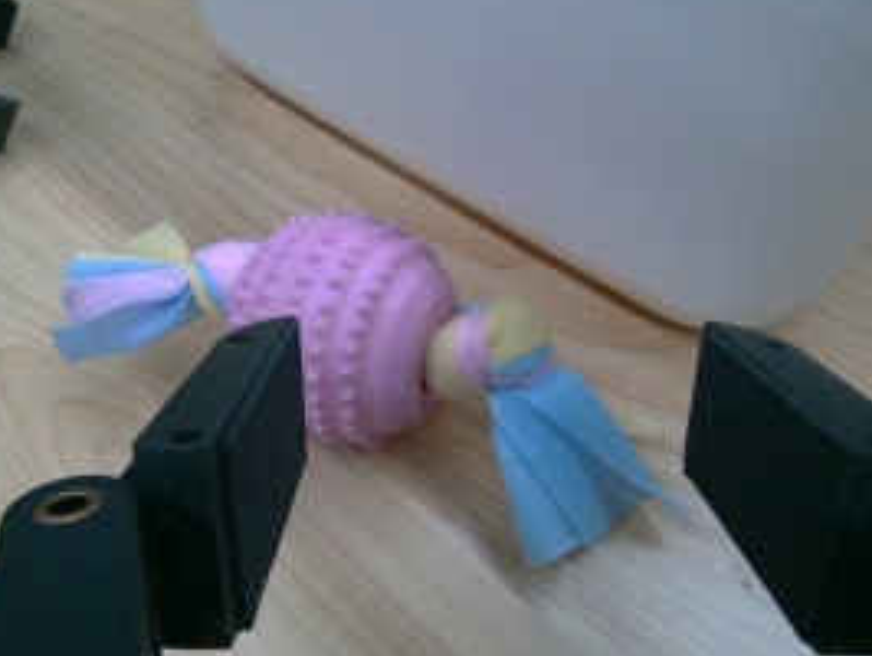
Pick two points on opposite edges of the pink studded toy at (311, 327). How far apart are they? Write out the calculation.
True span ~ 14.4 cm
Opposite edges: (128, 246), (650, 477)
Apparent span = sqrt((650 - 128)**2 + (477 - 246)**2) = 571 px
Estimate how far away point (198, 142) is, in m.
0.261
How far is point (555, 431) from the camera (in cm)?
16.0
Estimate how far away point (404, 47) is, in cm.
19.5
